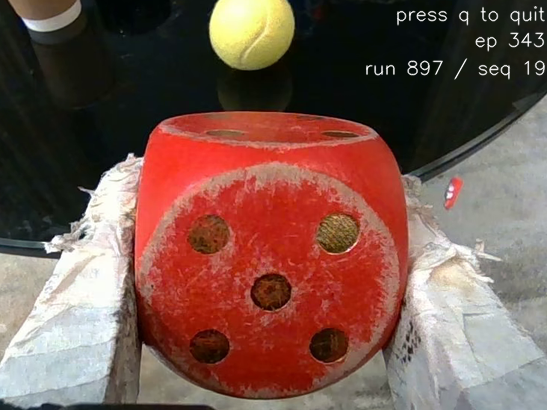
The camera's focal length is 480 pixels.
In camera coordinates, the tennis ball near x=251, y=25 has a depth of 34.7cm.
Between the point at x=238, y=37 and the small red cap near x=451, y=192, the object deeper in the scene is the small red cap near x=451, y=192.
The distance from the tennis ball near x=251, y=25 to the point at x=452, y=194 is 58.6cm.
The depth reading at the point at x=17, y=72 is 40.4cm.
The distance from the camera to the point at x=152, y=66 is 40.4cm.
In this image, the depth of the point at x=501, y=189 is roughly 84.9cm.
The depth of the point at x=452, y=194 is 83.2cm.
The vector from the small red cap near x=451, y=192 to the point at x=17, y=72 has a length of 68.1cm.
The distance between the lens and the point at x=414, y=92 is 38.4cm.
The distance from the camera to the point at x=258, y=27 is 34.8cm.
